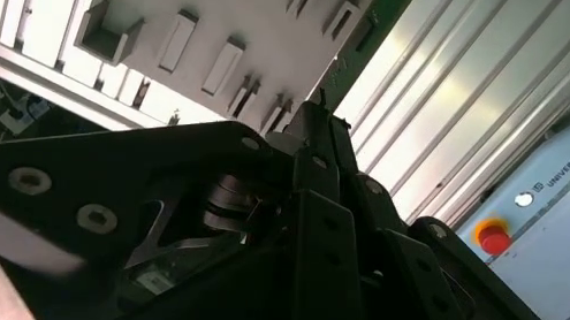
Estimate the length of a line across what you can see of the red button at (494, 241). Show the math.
Actual size ≈ 3.1 cm
Edges: (486, 228), (503, 253)
Size in pixels = √((503 - 486)² + (253 - 228)²) = 30 px
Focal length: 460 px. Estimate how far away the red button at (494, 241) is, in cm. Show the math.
Depth = focal length · actual size / size in pixels = 460 · 3.1 / 30 = 47.5 cm
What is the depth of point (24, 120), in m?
1.40
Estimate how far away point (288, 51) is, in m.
0.41
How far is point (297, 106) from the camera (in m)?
0.44
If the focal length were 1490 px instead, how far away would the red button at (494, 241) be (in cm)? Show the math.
Depth = focal length · actual size / size in pixels = 1490 · 3.1 / 30 = 154.0 cm
